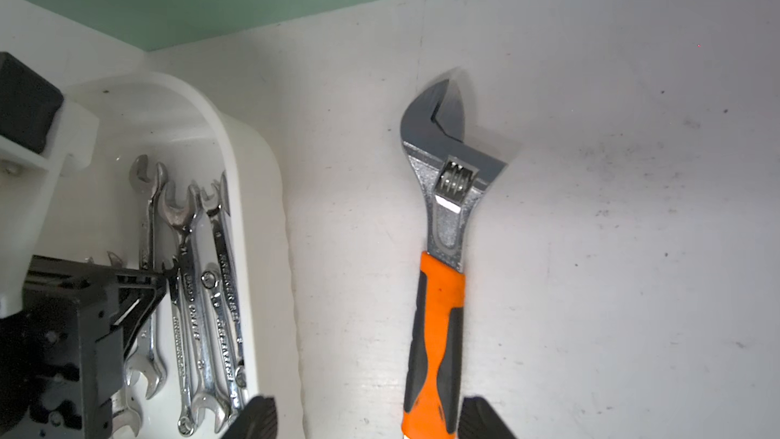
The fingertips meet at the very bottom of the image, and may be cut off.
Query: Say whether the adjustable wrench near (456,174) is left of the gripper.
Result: nope
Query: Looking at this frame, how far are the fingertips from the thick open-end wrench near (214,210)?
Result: 16.5cm
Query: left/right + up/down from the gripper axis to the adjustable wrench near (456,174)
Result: right: 4.7cm, up: 2.3cm
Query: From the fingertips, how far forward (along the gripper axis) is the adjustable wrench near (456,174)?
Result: 10.5cm
